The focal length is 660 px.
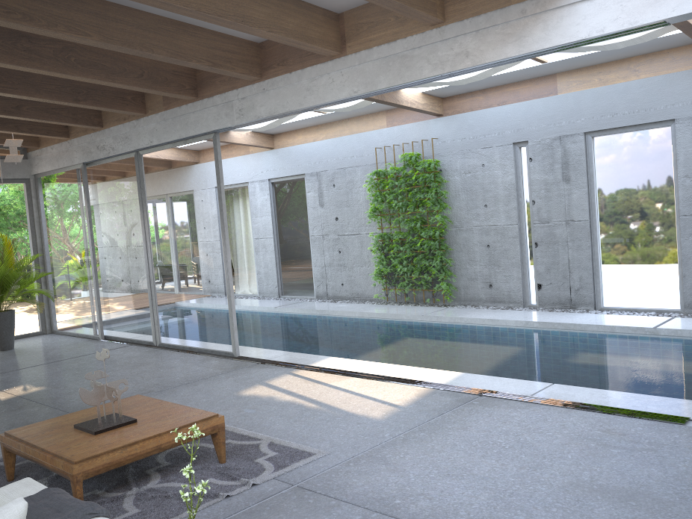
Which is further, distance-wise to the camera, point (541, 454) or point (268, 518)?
point (541, 454)

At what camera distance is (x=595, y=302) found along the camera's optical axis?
9.26 metres

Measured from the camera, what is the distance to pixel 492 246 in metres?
10.2

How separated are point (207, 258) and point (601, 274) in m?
5.36

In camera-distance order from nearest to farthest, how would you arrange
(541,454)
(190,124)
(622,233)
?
(541,454) → (190,124) → (622,233)

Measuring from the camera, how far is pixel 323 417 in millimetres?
5393

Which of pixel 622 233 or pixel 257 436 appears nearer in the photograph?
pixel 257 436

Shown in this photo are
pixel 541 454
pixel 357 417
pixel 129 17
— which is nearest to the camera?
pixel 541 454

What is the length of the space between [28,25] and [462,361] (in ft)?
17.0

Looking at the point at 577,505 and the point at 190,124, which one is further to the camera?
the point at 190,124

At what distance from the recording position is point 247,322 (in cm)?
1136

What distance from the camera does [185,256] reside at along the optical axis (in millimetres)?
8666

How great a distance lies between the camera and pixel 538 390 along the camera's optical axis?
5655 mm

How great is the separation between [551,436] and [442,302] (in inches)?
256

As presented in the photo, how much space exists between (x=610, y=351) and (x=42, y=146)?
29.9 feet

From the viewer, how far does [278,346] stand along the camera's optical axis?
8909 mm

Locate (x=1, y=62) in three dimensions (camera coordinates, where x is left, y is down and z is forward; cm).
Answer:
(323, -185, 627)

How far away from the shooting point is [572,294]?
943 centimetres

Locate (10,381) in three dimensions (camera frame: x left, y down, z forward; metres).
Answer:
(3.91, 1.43, 7.81)

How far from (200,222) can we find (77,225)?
323 centimetres

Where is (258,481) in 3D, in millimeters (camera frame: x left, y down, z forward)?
(549, 1389, 4167)

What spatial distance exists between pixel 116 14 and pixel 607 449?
5259mm

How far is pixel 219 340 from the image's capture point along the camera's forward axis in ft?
27.4
